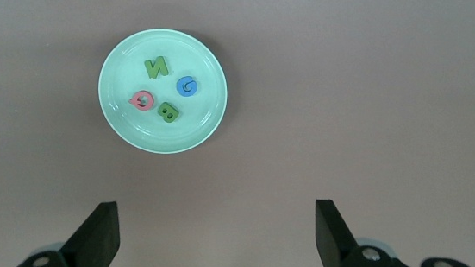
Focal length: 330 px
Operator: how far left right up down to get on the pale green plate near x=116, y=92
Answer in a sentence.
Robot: Aiming the tool tip at the pale green plate near x=116, y=92 without moving forward requires 18.0 cm to the left and 0.5 cm up.
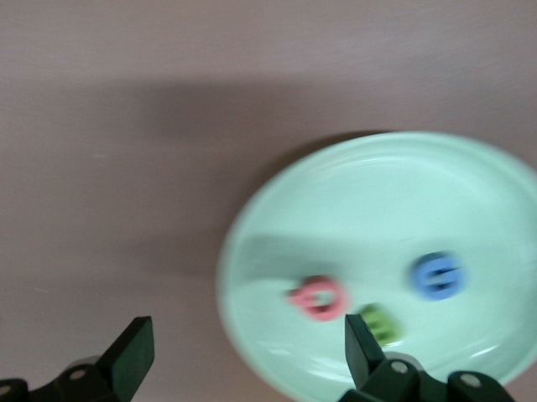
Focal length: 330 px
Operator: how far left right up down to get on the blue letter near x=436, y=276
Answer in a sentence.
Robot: Aiming the tool tip at the blue letter near x=436, y=276 without moving forward requires 11.6 cm to the right and 0.8 cm up.
